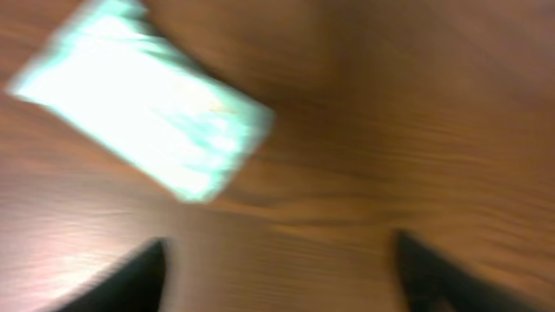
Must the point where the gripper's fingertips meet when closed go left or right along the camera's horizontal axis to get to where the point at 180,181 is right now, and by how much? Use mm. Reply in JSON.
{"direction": "left", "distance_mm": 71}

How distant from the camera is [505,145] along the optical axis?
28.7 centimetres

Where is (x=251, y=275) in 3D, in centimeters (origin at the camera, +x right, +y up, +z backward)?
(-1.9, -9.8, -22.8)

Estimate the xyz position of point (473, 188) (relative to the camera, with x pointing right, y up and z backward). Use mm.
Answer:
(199, -34, -279)

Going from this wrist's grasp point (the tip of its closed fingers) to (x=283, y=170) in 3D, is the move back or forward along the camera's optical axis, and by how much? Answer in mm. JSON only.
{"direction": "forward", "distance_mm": 136}

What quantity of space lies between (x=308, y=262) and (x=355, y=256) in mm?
44

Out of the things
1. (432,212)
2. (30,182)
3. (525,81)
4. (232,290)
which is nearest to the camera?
(30,182)

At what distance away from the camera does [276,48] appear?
225 mm

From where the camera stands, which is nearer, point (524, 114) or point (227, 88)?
point (227, 88)

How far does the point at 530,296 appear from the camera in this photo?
303 millimetres

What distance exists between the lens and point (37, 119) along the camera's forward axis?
18.8cm

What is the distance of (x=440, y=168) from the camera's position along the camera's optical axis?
26.8 cm

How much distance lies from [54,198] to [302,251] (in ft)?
0.619

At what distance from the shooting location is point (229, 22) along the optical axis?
0.215 m

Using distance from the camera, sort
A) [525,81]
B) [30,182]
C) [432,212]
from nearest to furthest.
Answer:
[30,182]
[432,212]
[525,81]

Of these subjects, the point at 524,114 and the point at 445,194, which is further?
the point at 524,114

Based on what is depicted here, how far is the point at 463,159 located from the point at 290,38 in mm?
204

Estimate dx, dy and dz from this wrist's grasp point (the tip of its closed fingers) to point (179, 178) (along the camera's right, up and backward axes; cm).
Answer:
(-7.1, 1.7, -11.7)

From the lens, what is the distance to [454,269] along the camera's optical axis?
0.223 feet

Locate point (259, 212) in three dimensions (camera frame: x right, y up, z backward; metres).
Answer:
(-0.012, -0.047, -0.227)

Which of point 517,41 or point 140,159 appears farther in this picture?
point 517,41

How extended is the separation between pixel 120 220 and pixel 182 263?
56mm

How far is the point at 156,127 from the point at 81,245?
9.8 cm

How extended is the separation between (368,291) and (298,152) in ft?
0.474

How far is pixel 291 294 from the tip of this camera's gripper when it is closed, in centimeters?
16.5

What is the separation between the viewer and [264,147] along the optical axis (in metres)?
0.226

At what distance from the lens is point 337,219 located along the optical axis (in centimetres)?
24.4
